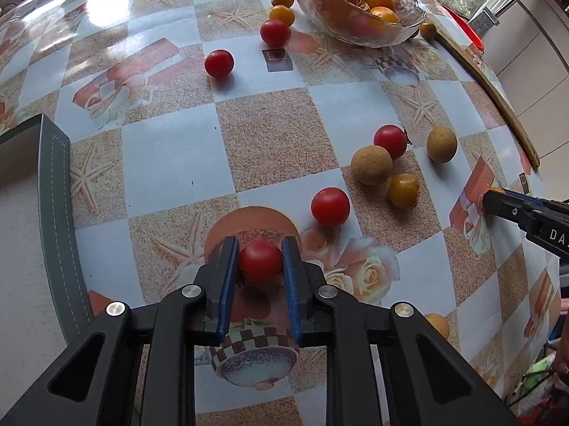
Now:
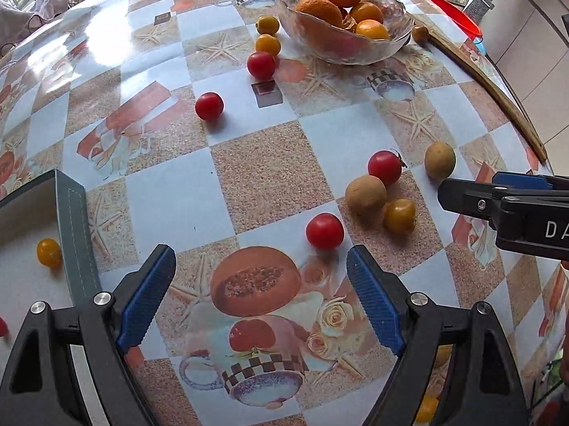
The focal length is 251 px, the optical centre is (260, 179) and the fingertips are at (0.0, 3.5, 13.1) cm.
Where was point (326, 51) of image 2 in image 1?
[339, 28]
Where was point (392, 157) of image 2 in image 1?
[399, 132]
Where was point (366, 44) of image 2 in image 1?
[379, 26]
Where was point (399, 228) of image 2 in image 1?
[402, 203]
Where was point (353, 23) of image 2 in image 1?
[366, 7]
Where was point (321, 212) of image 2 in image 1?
[326, 184]
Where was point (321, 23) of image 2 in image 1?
out of view
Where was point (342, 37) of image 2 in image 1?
[358, 16]
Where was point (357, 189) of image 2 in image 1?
[364, 157]
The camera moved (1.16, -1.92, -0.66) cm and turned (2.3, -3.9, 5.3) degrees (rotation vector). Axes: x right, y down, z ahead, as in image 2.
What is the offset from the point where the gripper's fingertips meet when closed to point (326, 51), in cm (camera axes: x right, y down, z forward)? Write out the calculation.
Match in image 1: (339, 28)
Lens distortion: too large to triangulate
Depth by eye ≈ 17.1 cm
Right of the camera ≈ 5.1 cm
Down from the camera ≈ -9.9 cm
Offset = (right, down, depth) - fingertips = (5.1, -9.9, 17.1) - (0.0, 3.5, 13.1) = (5.1, -13.4, 4.0) cm
Would closing now pinch that exact spot? no
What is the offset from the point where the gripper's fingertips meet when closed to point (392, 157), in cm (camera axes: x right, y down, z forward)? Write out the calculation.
Match in image 1: (399, 132)
Lens distortion: too large to triangulate
Depth by eye ≈ 14.2 cm
Right of the camera ≈ 8.3 cm
Down from the camera ≈ -1.4 cm
Offset = (right, down, depth) - fingertips = (8.3, -1.4, 14.2) - (0.0, 3.5, 13.1) = (8.3, -4.9, 1.1) cm
Would closing now pinch that exact spot? no
